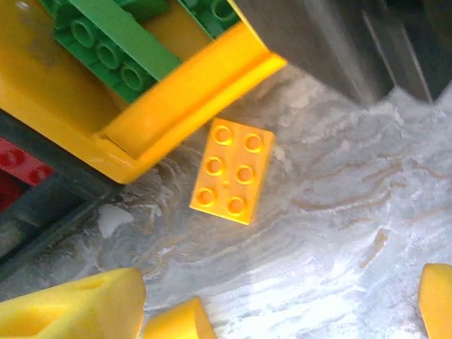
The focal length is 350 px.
From the viewpoint of this photo, the yellow brick seen at (230, 177) is 17.3 cm away.
A gripper closing on the yellow brick seen at (230, 177) needs an opening of about 3.2 cm.
Depth comparison of the yellow bin seen at (39, 84) and the red lego seen at (8, 157): the farther is the red lego.
